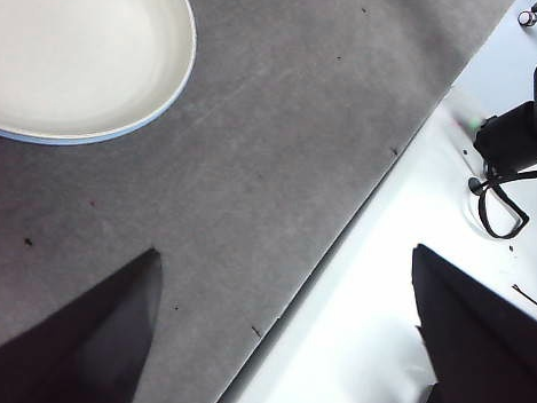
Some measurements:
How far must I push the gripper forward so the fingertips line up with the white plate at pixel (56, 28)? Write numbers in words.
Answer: Twenty-six centimetres
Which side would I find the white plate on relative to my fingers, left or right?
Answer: Left
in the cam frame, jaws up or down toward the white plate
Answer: Up
